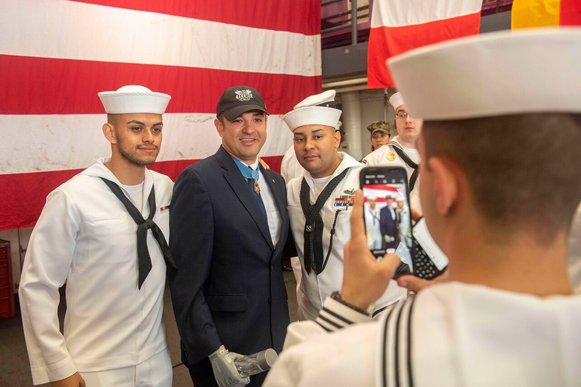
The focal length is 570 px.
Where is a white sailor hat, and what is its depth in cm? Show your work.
Position in the image: (134, 100)
Edges: (101, 100), (169, 101)
Span in the image = sqrt((169 - 101)^2 + (101 - 100)^2) = 68 px
True span ≈ 24.5 cm
Depth = focal length * true span / span in the image = 570 * 24.5 / 68 = 205.4 cm
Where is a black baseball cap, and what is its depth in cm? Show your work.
Position in the image: (239, 101)
Edges: (216, 105), (263, 98)
Span in the image = sqrt((263 - 216)^2 + (105 - 98)^2) = 48 px
True span ≈ 17.7 cm
Depth = focal length * true span / span in the image = 570 * 17.7 / 48 = 210.2 cm
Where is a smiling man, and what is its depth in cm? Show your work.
Position in the image: (230, 248)
Edges: (223, 383), (239, 86)
Span in the image = sqrt((239 - 223)^2 + (383 - 86)^2) = 297 px
True span ≈ 101.8 cm
Depth = focal length * true span / span in the image = 570 * 101.8 / 297 = 195.4 cm
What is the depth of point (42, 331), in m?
1.763
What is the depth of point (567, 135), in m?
0.965
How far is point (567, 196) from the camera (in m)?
0.981
